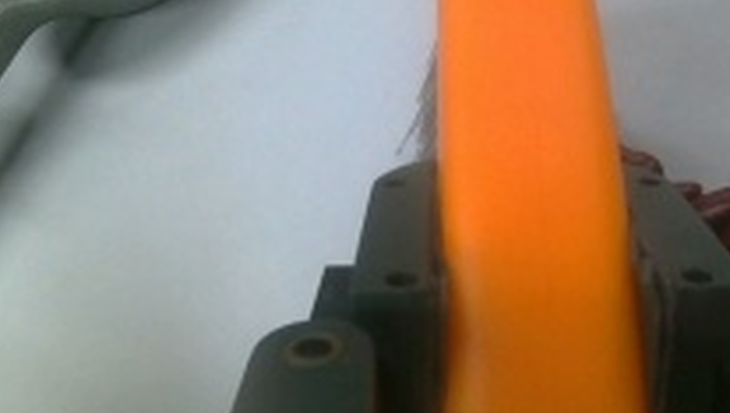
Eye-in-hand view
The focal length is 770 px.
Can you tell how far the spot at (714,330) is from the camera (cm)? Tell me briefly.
The camera is separated from the spot at (714,330) by 7cm.
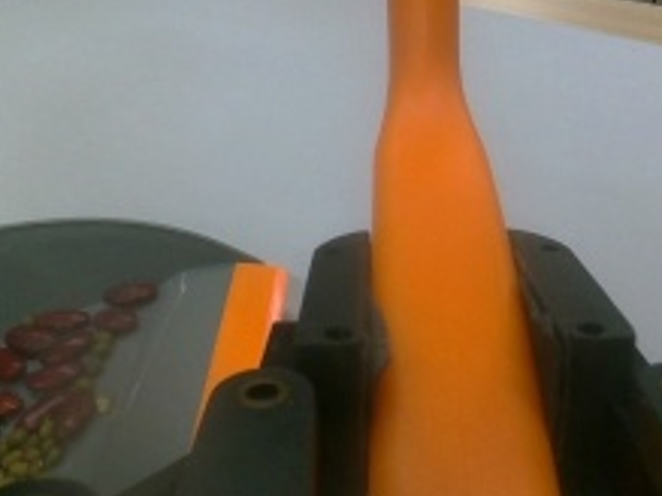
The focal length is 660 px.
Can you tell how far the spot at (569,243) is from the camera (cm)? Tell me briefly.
The camera is separated from the spot at (569,243) by 23cm.
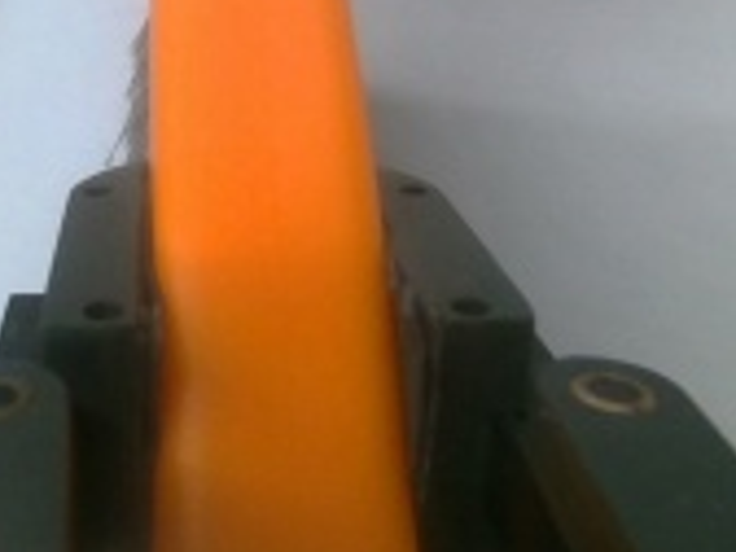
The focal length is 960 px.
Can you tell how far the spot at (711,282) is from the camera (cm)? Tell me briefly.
The camera is separated from the spot at (711,282) by 12cm.
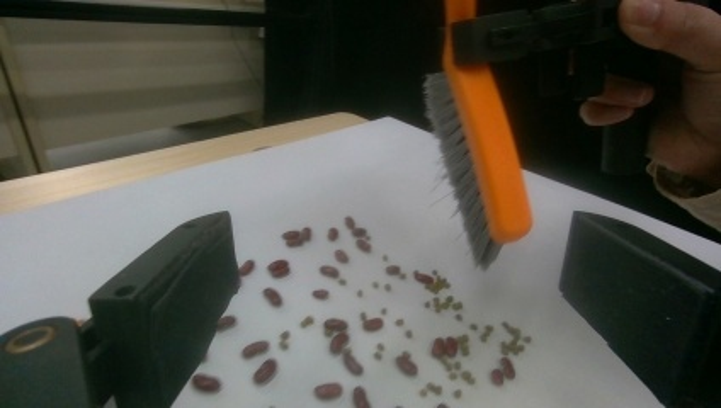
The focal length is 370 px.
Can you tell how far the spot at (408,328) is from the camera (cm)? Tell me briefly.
The camera is separated from the spot at (408,328) by 26cm.
